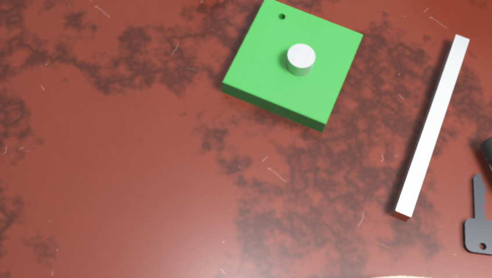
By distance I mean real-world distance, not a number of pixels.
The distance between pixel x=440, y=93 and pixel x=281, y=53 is 3.9 inches.
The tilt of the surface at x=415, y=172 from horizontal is 0°.
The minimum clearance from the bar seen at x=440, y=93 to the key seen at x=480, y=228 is 1.1 inches.
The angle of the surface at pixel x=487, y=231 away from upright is 90°.
